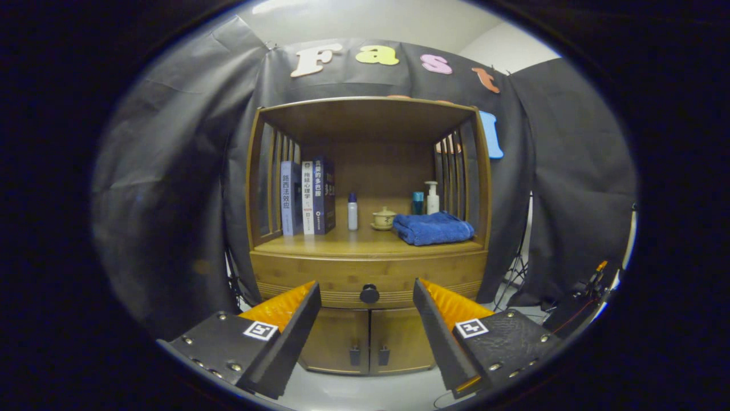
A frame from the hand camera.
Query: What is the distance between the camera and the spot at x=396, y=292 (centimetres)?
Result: I'd estimate 35.9 cm.
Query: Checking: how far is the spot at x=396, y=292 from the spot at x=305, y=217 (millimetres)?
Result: 356 mm or so.
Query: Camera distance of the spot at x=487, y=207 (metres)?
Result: The spot at x=487, y=207 sits about 0.366 m away.
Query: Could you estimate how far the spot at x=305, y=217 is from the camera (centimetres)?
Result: 54.5 cm.
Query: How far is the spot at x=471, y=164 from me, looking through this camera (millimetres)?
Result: Its depth is about 735 mm.
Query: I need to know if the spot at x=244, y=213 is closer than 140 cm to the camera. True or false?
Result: true
